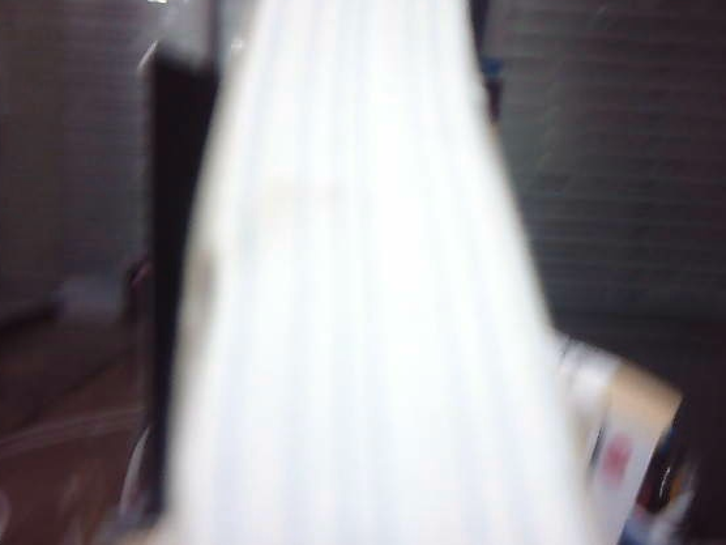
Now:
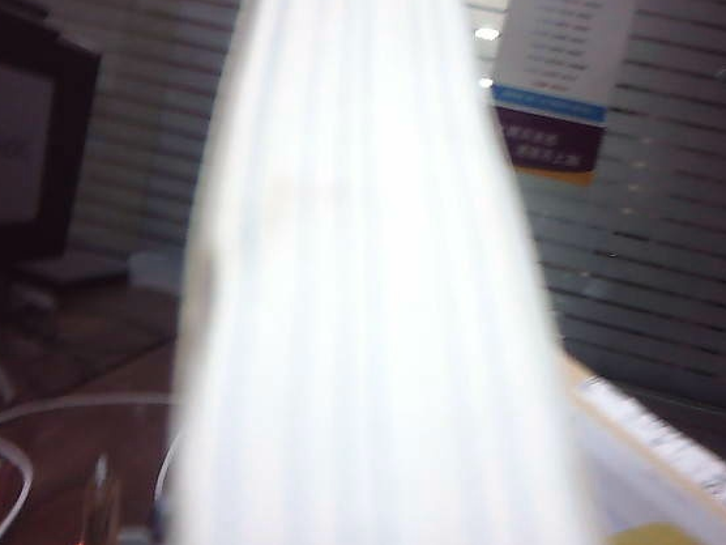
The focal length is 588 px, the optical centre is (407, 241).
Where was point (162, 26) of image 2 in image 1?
[47, 48]
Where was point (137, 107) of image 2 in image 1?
[37, 134]
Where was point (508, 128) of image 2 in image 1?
hidden
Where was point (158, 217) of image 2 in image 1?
[80, 241]
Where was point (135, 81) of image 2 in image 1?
[29, 108]
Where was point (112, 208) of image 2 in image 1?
[31, 240]
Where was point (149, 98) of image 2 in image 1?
[47, 123]
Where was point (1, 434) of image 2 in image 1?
out of view
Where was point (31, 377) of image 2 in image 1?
out of view
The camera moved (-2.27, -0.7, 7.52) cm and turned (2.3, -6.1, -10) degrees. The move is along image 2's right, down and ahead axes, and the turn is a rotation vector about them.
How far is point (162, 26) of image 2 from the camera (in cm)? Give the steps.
Match in image 1: (47, 48)
Lens distortion: small
Corrected for the turn = (47, 48) rotated by (-2.3, 6.1, 10) degrees = (165, 33)
Disparity in y = 33 − 26 = 7 px, too small to triangulate
Estimated depth ≈ 156.4 cm
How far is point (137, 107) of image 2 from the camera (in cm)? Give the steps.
Match in image 1: (37, 134)
Lens distortion: small
Corrected for the turn = (37, 134) rotated by (-2.3, 6.1, 10) degrees = (142, 110)
Disparity in x = 142 − 137 = 5 px, too small to triangulate
Estimated depth ≈ 161.6 cm
